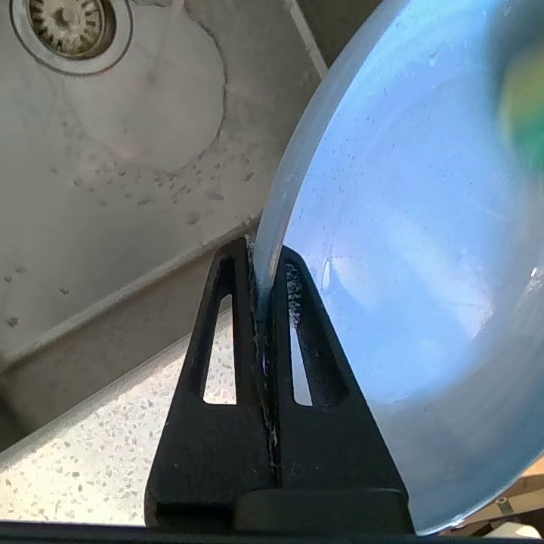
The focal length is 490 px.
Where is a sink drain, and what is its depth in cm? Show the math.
Position in the image: (72, 31)
Edges: (18, 37), (131, 37)
Size in the image = 131 - 18 = 113 px
Actual size ≈ 11.1 cm
Depth = focal length × actual size / size in the image = 490 × 11.1 / 113 = 48.1 cm
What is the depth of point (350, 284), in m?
0.17
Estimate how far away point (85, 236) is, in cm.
48.6
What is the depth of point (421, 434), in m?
0.20
